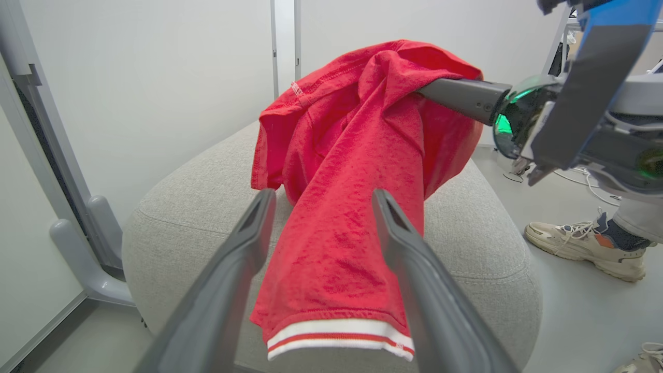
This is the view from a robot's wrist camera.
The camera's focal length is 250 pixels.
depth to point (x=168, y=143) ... 70.0cm
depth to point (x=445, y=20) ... 105.6cm
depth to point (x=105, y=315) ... 53.5cm
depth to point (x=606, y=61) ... 10.2cm
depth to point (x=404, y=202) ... 19.0cm
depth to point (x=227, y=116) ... 97.4cm
